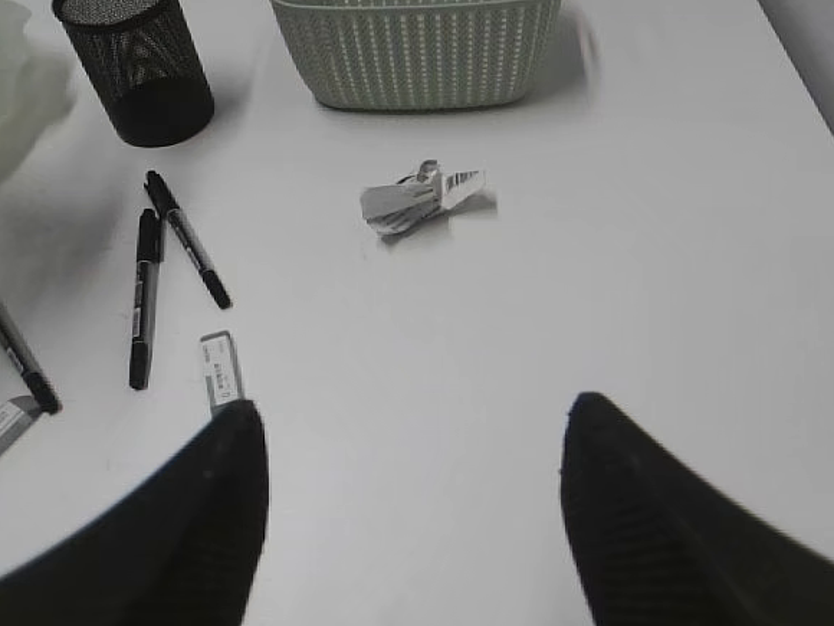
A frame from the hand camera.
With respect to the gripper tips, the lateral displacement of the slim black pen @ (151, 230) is 0.162 metres to the left.
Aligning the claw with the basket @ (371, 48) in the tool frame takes 0.022 metres to the left and 0.035 metres up.
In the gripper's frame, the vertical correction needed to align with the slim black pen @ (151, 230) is 0.069 metres down.
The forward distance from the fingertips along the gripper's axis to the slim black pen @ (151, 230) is 0.332 metres.
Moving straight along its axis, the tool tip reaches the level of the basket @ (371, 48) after 0.395 metres.
